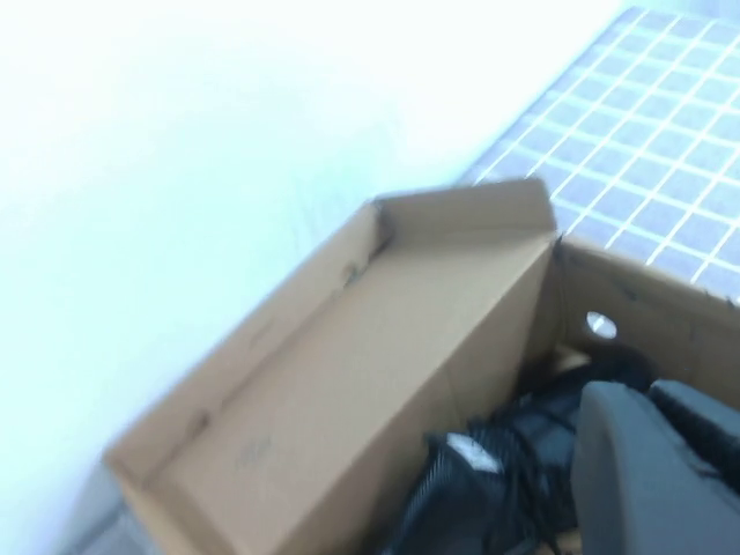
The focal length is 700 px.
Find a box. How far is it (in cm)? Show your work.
Pixel: (370, 348)
Endpoints: (117, 476), (647, 268)
Size in the image = √((647 - 117)² + (476 - 268)²) = 569 px
Actual size ≈ 41.2 cm
Distance from the camera = focal length · actual size / size in the image = 700 · 41.2 / 569 = 50.7 cm
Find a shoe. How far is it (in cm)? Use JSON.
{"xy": [486, 485], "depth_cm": 42.3}
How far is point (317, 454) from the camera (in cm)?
44.4
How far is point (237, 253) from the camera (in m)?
0.58
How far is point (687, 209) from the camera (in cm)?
65.1
